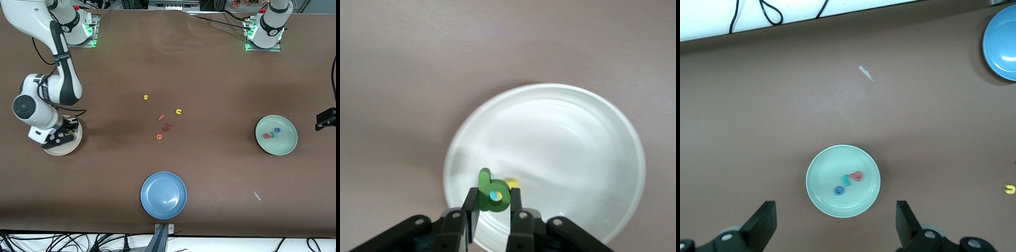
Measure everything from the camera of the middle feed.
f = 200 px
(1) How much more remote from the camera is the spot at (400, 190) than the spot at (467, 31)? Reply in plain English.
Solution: Relative to the spot at (467, 31), the spot at (400, 190) is further back by 3.7 centimetres.
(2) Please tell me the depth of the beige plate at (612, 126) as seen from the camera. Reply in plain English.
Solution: As far as I can tell, the beige plate at (612, 126) is 20.1 centimetres from the camera.
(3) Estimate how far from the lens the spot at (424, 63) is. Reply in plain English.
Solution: The distance from the camera to the spot at (424, 63) comes out to 20.0 centimetres.
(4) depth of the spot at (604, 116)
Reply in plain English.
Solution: As far as I can tell, the spot at (604, 116) is 19.8 centimetres from the camera.
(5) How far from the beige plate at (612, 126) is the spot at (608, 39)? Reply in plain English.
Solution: Taking depth into account, the spot at (608, 39) and the beige plate at (612, 126) are 8.6 centimetres apart.
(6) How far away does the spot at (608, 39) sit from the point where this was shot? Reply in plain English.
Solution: The distance from the camera to the spot at (608, 39) is 19.8 centimetres.
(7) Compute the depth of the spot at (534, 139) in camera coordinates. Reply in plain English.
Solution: Measured from the camera, the spot at (534, 139) is 21.6 centimetres away.
